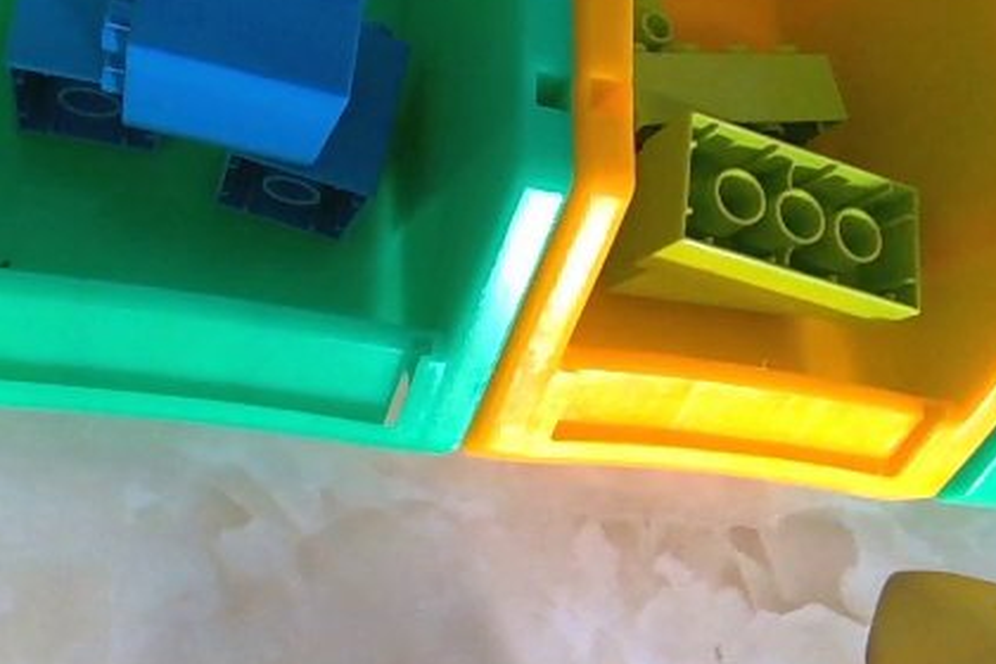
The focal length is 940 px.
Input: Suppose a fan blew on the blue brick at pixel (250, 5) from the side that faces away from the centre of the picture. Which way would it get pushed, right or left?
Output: right
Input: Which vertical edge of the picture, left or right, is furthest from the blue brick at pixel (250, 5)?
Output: right
